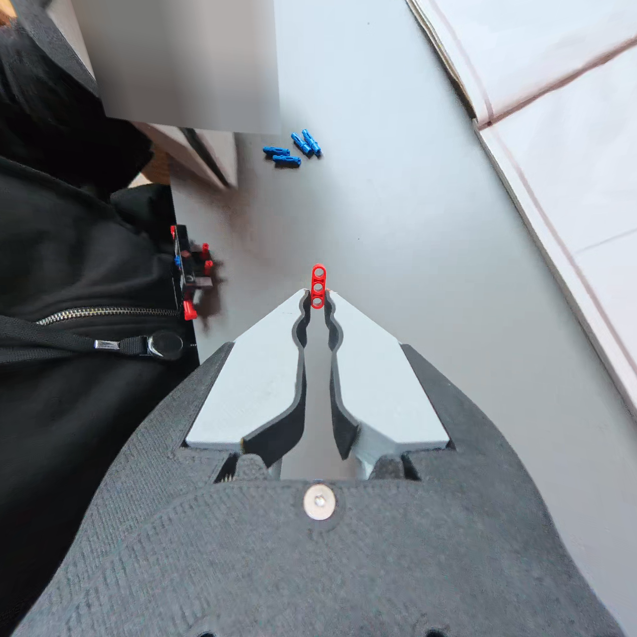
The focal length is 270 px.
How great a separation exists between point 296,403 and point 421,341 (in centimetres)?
10.7

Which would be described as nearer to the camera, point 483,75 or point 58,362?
point 483,75

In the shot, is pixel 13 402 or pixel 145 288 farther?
pixel 145 288

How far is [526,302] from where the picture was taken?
138 mm

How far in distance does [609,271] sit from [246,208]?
0.230 metres

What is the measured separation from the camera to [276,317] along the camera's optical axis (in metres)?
0.109

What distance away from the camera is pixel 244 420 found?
6.9 centimetres

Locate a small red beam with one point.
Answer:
(318,286)

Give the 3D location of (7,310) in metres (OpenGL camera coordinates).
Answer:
(-0.232, 0.006, -0.200)

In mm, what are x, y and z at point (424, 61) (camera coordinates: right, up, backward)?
(68, 164, -171)

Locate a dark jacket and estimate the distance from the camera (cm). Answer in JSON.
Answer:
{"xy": [69, 275], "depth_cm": 23.4}

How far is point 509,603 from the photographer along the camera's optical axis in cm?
3.9

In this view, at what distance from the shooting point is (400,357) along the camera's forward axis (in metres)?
0.090

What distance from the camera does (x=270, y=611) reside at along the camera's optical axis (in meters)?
0.038

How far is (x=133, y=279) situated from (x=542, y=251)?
315 mm

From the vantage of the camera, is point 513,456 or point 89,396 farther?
point 89,396

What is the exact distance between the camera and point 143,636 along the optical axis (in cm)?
3.6

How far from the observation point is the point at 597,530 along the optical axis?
0.118 m

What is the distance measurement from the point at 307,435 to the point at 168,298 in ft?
0.637
